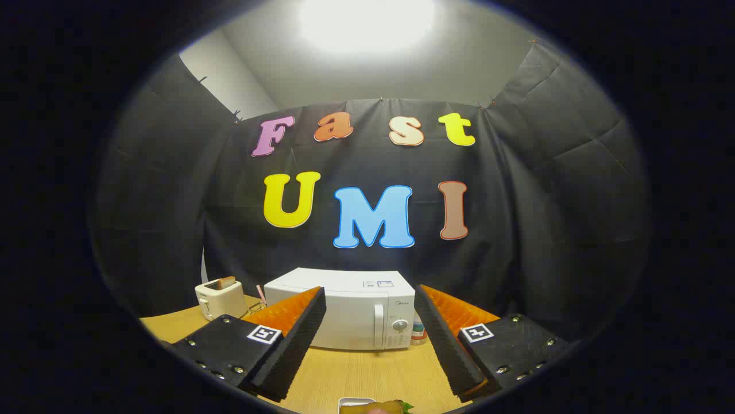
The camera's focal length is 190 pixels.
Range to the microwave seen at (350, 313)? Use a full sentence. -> The range from the camera to the microwave seen at (350, 313) is 40.1 centimetres.
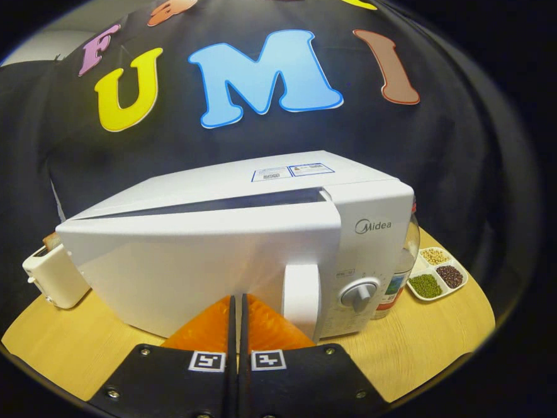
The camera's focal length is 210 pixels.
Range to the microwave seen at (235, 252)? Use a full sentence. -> The range from the camera to the microwave seen at (235, 252) is 12.3 centimetres.
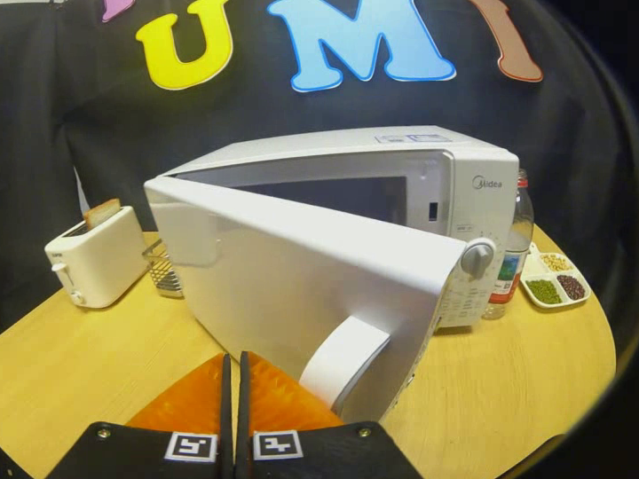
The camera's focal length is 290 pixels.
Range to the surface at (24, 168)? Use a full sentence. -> The range from the camera to the surface at (24, 168) is 55.0 centimetres.
